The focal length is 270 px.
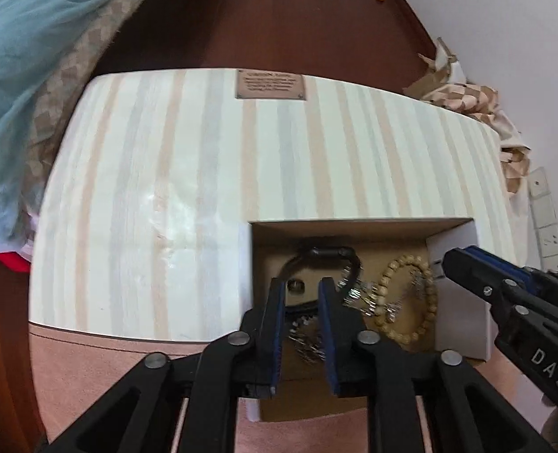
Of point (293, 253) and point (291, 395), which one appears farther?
point (293, 253)

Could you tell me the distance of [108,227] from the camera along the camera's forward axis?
0.690 ft

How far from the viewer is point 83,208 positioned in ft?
0.691

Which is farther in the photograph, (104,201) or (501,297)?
(104,201)

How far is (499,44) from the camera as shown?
21.06 inches

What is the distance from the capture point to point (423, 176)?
258 mm

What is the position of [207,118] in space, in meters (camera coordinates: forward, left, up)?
(0.246, 0.071, 0.105)

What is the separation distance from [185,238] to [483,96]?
78.5 centimetres

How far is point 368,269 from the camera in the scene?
225mm

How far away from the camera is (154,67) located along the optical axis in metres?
0.780

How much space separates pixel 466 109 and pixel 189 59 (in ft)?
2.979

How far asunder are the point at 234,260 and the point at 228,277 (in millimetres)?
15

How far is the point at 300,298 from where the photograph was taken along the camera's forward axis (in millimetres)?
214

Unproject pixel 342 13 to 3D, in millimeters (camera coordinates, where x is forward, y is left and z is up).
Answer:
(979, -288, 1021)

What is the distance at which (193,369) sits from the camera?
0.224 ft

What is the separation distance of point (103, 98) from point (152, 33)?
36.48 inches

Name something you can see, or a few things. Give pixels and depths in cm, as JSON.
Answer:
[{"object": "striped bench", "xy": [189, 162], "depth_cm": 23.3}, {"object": "open cardboard box", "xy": [460, 313], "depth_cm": 18.6}]

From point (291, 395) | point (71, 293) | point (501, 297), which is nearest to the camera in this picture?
point (501, 297)
